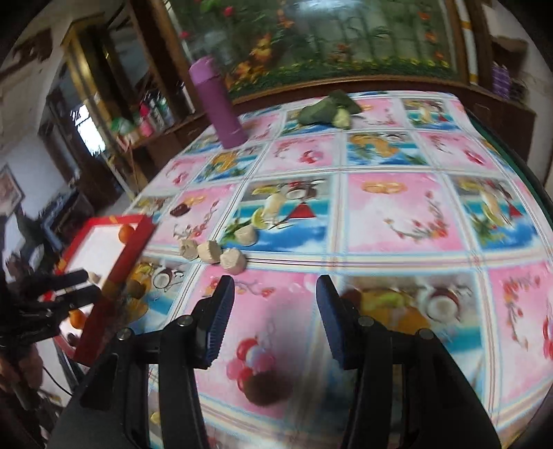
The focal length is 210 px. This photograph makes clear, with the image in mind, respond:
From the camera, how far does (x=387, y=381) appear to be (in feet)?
0.144

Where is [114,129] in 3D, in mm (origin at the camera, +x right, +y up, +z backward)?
(-1484, 922, -1408)

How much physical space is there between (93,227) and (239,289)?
0.464 meters

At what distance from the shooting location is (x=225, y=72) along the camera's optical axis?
44.79 inches

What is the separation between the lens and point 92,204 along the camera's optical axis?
117.14 inches

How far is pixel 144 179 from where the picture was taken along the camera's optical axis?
1919 millimetres

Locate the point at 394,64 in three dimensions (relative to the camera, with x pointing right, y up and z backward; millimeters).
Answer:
(706, 952, -810)

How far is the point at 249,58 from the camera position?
1.016 m

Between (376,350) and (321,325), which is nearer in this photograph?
(376,350)

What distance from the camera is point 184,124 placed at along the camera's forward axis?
4.390 feet

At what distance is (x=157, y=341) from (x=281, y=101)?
1364mm

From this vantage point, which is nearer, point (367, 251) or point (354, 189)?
point (367, 251)

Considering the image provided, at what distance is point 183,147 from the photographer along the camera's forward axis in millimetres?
1435

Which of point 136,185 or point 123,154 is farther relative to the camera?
point 136,185

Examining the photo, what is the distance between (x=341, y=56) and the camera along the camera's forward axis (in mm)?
901

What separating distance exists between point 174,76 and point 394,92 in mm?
1647

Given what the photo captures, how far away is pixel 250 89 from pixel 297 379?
4.822ft

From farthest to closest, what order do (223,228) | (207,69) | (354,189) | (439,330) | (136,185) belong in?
1. (136,185)
2. (207,69)
3. (223,228)
4. (354,189)
5. (439,330)

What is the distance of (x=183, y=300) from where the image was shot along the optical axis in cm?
20.2

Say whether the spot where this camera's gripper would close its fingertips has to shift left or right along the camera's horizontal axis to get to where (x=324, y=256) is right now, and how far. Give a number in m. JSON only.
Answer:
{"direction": "right", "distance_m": 0.046}

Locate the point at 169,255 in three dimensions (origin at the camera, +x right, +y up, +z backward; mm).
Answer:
(-140, -38, -262)

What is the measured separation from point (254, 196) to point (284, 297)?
6.41 inches

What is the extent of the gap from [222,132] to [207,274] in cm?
35.1

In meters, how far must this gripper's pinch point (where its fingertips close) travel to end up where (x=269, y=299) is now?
0.056

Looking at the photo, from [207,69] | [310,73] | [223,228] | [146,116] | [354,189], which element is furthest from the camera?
[146,116]

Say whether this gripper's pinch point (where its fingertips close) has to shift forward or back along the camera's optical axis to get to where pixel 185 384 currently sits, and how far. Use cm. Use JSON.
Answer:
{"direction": "back", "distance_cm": 8.4}

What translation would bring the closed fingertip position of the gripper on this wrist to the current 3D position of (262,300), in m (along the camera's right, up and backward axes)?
(-0.011, -0.027, -0.050)
